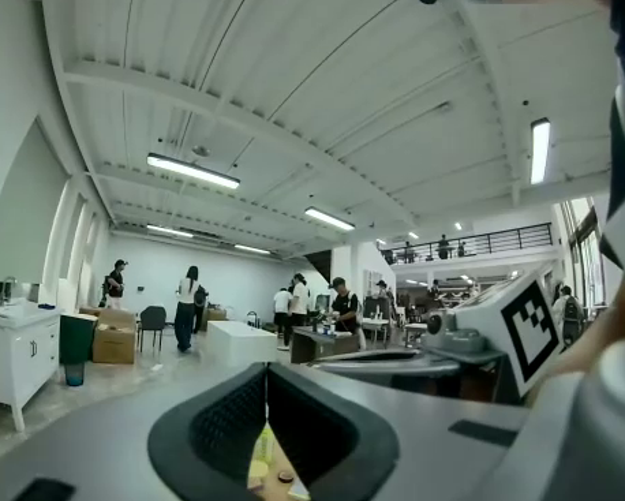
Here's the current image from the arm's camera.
Which object lies further away from the lens, the surface at 210,97 or the surface at 287,118?
[1] the surface at 287,118
[2] the surface at 210,97
[1]

Report the depth value at the surface at 266,238.
[1] 842 cm
[2] 1320 cm
[3] 537 cm
[3]

Is the surface at 358,144 in front of the surface at 299,205, as seen from the camera?
[1] Yes
[2] No
[1]

i need the depth for the surface at 307,148
[1] 115 cm
[2] 228 cm
[2]

how far away is the surface at 152,219 from the camera in this shot
[1] 386 cm
[2] 646 cm
[1]

